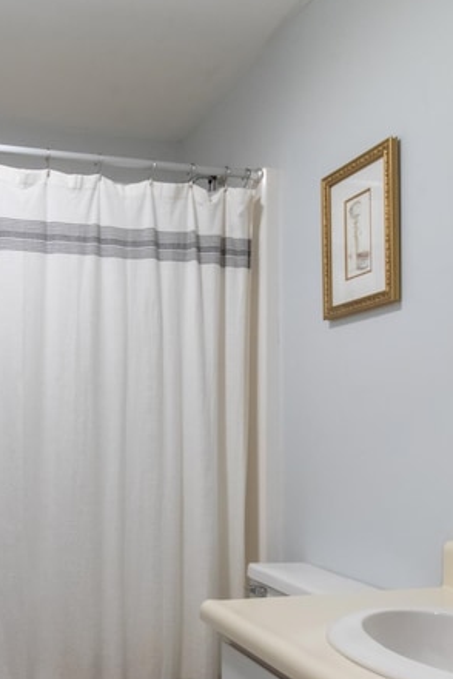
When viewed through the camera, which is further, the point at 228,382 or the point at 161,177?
the point at 161,177

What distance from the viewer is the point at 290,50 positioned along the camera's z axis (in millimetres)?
2360

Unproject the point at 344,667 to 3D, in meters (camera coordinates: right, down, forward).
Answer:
(0.16, 0.46, 1.00)

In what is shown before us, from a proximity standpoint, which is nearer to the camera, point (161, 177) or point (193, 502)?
point (193, 502)

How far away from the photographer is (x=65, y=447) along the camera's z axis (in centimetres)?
213

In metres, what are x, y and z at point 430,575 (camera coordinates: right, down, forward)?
(0.44, 0.52, 1.61)

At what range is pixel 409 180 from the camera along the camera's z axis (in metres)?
1.80

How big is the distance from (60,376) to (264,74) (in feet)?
3.87

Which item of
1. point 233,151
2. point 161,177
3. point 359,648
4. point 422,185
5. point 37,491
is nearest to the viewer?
point 359,648

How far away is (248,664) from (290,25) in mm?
1845

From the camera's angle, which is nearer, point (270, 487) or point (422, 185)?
point (422, 185)

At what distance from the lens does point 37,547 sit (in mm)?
2068

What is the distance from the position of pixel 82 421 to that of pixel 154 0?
1206 millimetres

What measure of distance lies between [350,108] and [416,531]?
3.55 ft

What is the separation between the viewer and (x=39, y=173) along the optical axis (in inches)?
87.9

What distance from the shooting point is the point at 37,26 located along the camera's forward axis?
7.60 feet

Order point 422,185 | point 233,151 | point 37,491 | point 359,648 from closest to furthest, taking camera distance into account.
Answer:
point 359,648
point 422,185
point 37,491
point 233,151

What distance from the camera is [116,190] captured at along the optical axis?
2312mm

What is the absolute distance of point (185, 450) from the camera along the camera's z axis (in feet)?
7.42

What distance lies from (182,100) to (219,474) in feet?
4.64

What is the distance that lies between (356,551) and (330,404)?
411mm

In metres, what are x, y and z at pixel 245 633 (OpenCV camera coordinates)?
(0.03, 0.50, 1.20)

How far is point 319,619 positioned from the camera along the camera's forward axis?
1.26 metres
